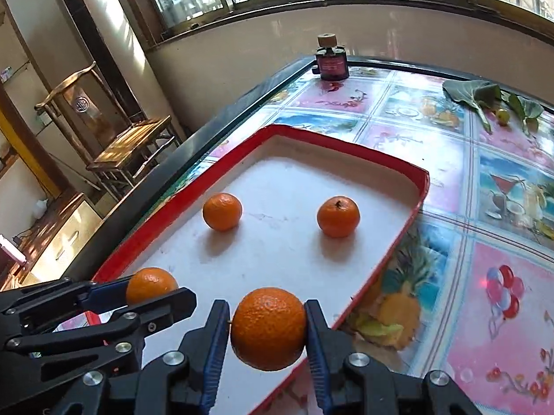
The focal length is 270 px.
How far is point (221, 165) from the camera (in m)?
0.283
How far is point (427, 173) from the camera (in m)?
0.189
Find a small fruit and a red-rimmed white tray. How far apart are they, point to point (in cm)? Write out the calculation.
Small fruit: pixel (339, 215), depth: about 19.3 cm
Red-rimmed white tray: pixel (283, 171), depth: about 27.9 cm
Gap in the image plane: about 6.4 cm
Depth gap = 27.9 - 19.3 = 8.6 cm
Distance = sqrt(gap in the image plane^2 + depth gap^2) = sqrt(6.4^2 + 8.6^2) = 10.7 cm
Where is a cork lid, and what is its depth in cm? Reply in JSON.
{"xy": [327, 39], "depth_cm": 35.4}
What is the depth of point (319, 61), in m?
0.395
